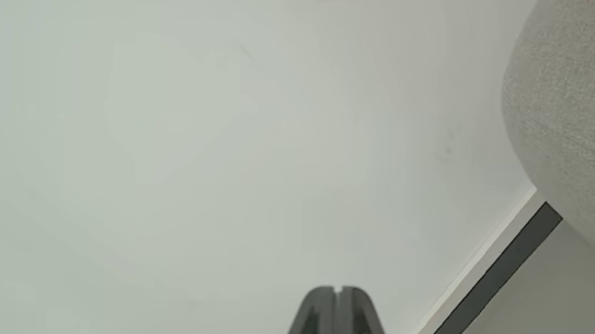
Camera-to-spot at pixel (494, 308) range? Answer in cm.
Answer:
75.5
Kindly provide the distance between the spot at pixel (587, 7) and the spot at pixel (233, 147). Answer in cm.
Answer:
43.1
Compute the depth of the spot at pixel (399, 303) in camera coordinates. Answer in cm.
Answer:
76.4
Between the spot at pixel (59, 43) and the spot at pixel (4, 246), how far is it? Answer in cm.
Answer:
26.5
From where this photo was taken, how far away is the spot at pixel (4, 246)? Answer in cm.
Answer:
69.2
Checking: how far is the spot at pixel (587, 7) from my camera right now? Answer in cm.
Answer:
32.5
